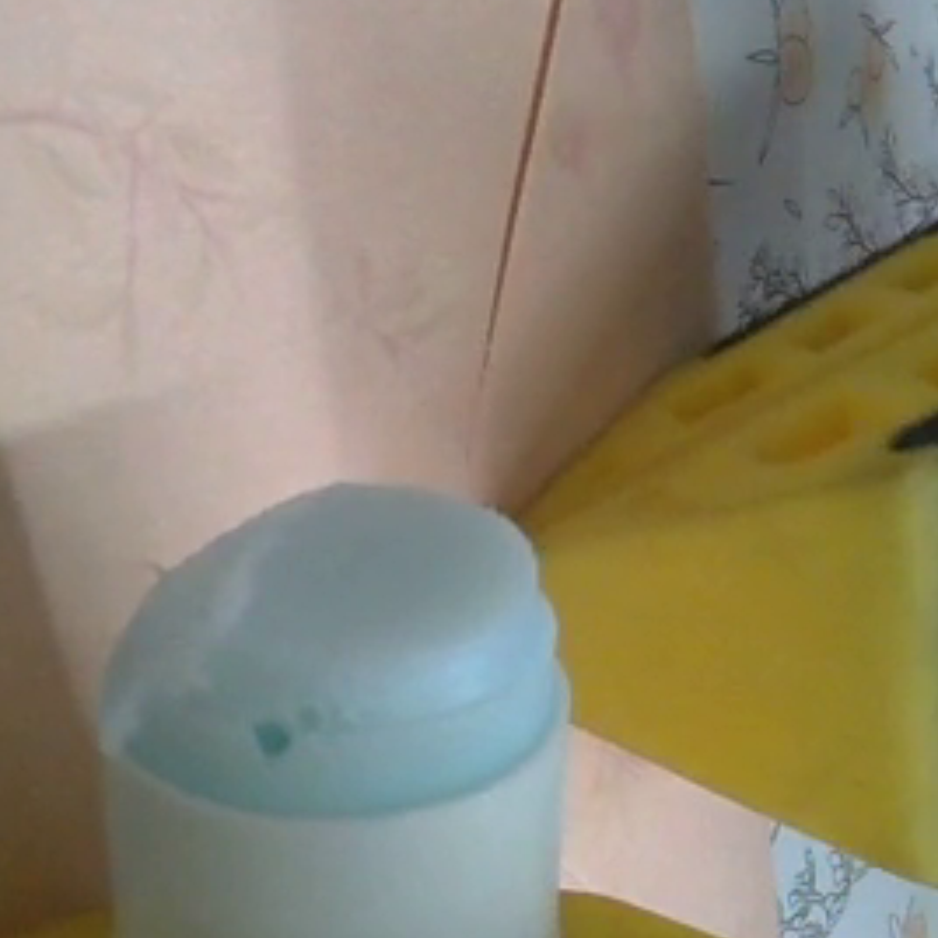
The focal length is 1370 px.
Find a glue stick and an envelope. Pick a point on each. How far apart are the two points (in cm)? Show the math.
Glue stick: pixel (337, 687), depth ≈ 5.9 cm
Envelope: pixel (190, 75), depth ≈ 9.5 cm
Offset in the image plane ≈ 3.8 cm
Depth offset = 9.5 - 5.9 = 3.6 cm
Straight-line distance = √(offset in the image plane² + depth offset²) = √(3.8² + 3.6²) = 5.2 cm
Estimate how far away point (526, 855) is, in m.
0.064
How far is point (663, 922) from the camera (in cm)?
8.6
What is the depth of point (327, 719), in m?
0.059
